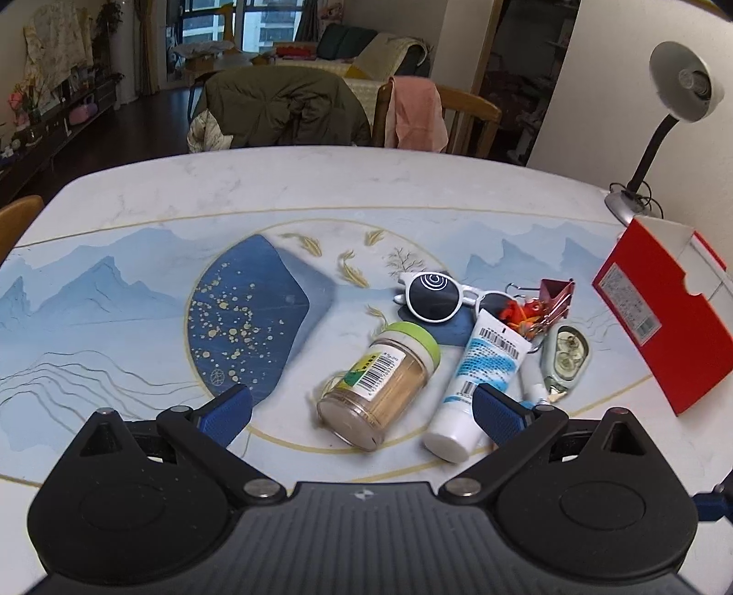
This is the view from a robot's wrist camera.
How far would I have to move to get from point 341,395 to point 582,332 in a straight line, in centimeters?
24.7 cm
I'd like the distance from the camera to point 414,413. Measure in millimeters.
231 mm
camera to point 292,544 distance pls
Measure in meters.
0.046 m
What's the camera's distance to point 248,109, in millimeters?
950 mm
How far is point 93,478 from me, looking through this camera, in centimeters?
4.9 cm
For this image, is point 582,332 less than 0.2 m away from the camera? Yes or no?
No
